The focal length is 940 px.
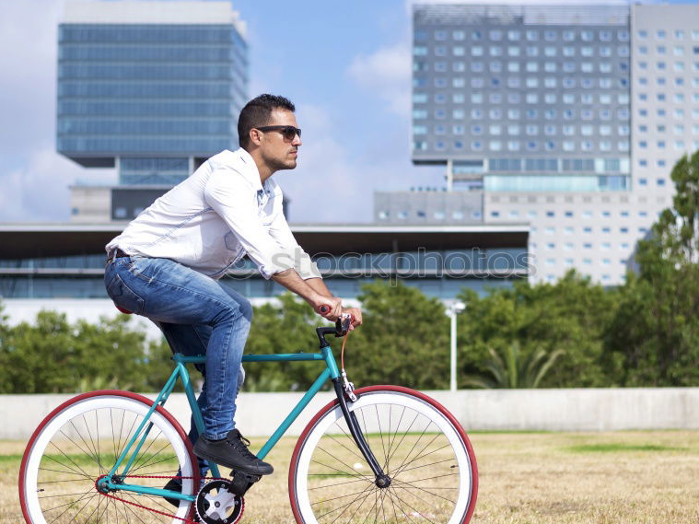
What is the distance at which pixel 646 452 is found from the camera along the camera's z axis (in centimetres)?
1171

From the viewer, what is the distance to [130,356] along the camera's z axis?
1196 inches

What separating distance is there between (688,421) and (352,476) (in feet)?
55.4

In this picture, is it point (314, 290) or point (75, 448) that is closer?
point (314, 290)

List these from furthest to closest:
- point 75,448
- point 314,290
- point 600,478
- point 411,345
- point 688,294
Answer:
point 411,345 > point 688,294 > point 600,478 > point 75,448 > point 314,290

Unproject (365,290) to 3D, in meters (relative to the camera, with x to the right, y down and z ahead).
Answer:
(0.54, 0.98, 32.40)

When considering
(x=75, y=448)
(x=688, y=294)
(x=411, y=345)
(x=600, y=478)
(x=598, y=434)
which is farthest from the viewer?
(x=411, y=345)

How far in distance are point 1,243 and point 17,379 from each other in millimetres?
31050

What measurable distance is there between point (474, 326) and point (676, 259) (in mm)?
10799

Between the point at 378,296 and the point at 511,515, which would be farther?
the point at 378,296

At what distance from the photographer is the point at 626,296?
27896mm

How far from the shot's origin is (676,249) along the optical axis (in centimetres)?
2438

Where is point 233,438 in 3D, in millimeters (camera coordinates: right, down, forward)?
(-480, 733, 3930)

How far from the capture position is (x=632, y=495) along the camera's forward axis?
256 inches

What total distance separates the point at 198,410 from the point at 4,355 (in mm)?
27152

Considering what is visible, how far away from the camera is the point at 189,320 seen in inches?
156

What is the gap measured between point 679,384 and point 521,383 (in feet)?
14.1

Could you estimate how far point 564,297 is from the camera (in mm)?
36551

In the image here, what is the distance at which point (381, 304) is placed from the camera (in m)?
30.7

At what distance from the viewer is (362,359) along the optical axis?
28720 mm

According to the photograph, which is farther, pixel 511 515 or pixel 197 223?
pixel 511 515

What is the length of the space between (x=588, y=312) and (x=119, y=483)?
1301 inches

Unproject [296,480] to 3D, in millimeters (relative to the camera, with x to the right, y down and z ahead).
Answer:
(-219, 897, 3889)
